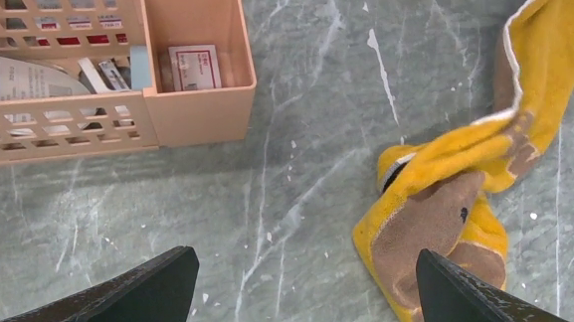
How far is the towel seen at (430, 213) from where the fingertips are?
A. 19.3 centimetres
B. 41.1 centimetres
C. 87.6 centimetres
A

